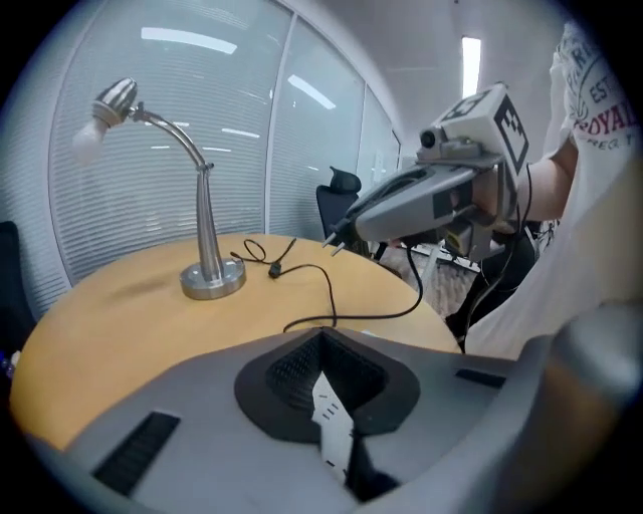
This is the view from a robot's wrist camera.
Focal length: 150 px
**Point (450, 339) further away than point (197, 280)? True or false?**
False

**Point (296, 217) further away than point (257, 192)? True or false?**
True

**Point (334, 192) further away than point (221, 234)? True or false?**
True

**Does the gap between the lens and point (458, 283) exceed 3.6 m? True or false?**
False

